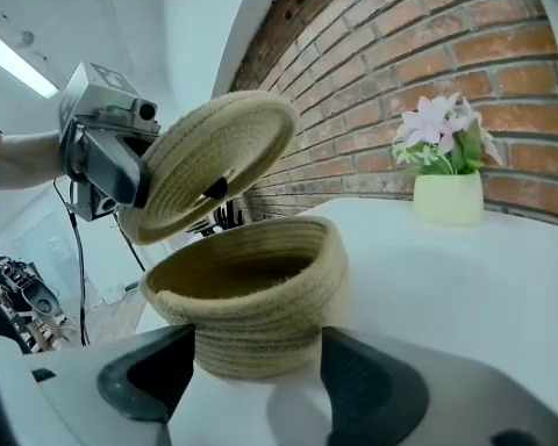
[request] From the viewpoint of this shot, is pixel <155, 191> under 200 millimetres away? (Y/N)
[reply] Y
[request] Report the depth value at pixel <165, 264>. (Unit: millimetres)
[reply] Around 186 millimetres
[request] How far into the scene is pixel <99, 257>, counting from the camera, in millimetres?
[reply] Around 1932 millimetres
[request] Check: pixel <122, 156> nearer than 200 millimetres to camera? (Y/N)
[reply] Y
[request] What's the camera depth reading for pixel <113, 109>, in millimetres?
[reply] Around 107 millimetres
[request] Work out how far pixel <234, 382> is from the camera's viewpoint. (Unit: millimetres)
[reply] Around 108 millimetres
[request] How far back from the lens is pixel <341, 100>, in millimetres?
[reply] Around 440 millimetres
